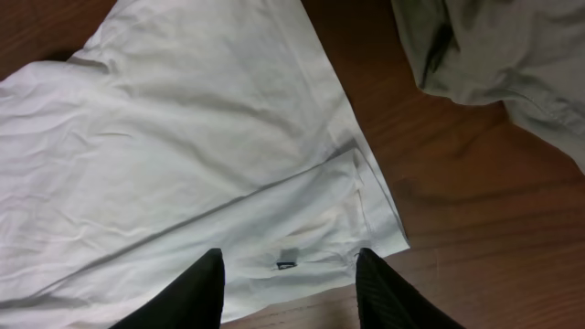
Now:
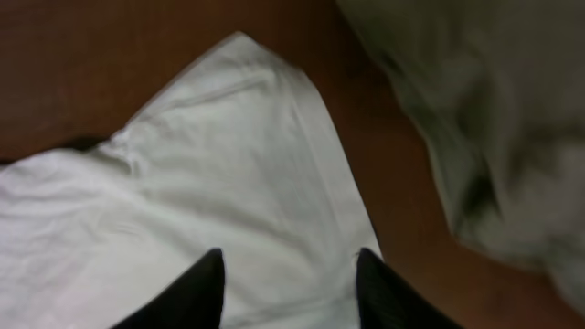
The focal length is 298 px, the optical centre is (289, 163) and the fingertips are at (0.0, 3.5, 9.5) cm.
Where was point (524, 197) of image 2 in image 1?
[479, 32]
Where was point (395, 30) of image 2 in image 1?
out of view
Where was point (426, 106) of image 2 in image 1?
out of view
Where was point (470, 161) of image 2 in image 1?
[433, 12]
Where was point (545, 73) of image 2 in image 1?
out of view
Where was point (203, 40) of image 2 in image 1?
out of view
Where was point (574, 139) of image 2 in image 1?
out of view
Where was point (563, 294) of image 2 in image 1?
[515, 119]
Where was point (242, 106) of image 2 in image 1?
out of view
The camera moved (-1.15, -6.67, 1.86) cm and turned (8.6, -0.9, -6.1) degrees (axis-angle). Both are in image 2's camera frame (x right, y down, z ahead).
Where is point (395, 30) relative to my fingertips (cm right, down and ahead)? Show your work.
In image 1: out of view, so can't triangulate
Depth ~ 23.5 cm
Right of the camera = (x - centre x) * depth / focal length = (395 - 289) * 23.5 / 298 = 8.4 cm
Down from the camera = (y - centre y) * depth / focal length = (30 - 163) * 23.5 / 298 = -10.5 cm
From the fingertips = (right, down, depth) - fingertips = (8.4, -10.5, 23.5) - (0.0, 3.5, 9.5) = (8.4, -14.0, 14.0) cm
Between the fingers? no
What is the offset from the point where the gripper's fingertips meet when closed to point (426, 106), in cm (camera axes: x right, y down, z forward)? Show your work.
In image 1: out of view, so can't triangulate
Depth ~ 22.8 cm
Right of the camera = (x - centre x) * depth / focal length = (426 - 289) * 22.8 / 298 = 10.5 cm
Down from the camera = (y - centre y) * depth / focal length = (106 - 163) * 22.8 / 298 = -4.4 cm
From the fingertips = (right, down, depth) - fingertips = (10.5, -4.4, 22.8) - (0.0, 3.5, 9.5) = (10.5, -7.9, 13.3) cm
Between the fingers? no
